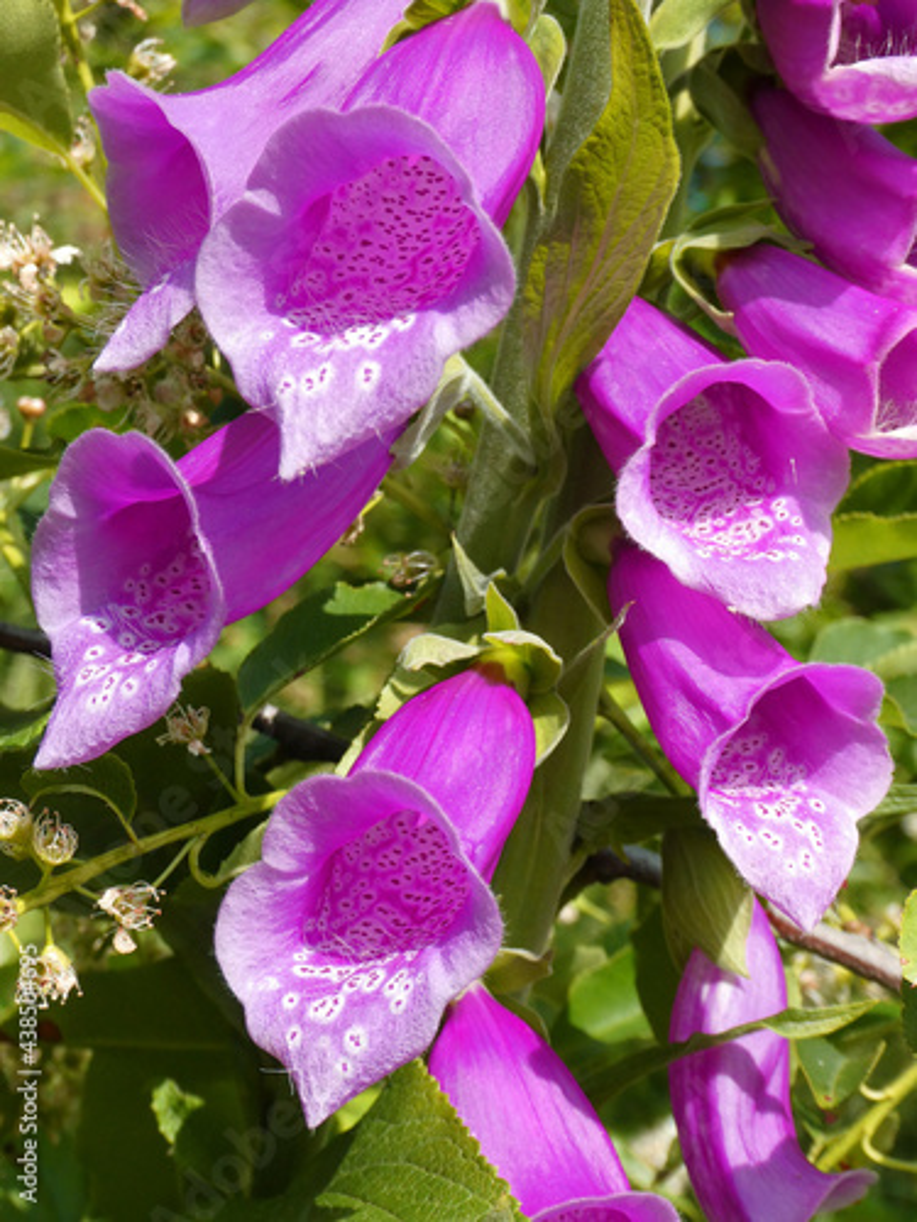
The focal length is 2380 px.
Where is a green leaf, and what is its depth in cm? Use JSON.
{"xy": [316, 636], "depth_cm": 27.0}
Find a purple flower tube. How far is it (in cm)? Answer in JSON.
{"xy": [377, 890], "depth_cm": 23.1}
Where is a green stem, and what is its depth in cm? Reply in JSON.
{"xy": [145, 846], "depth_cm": 24.7}
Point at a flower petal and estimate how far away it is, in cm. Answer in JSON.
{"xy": [756, 734], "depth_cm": 24.2}
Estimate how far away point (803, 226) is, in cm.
24.9
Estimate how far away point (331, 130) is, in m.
0.209
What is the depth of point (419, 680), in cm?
24.0
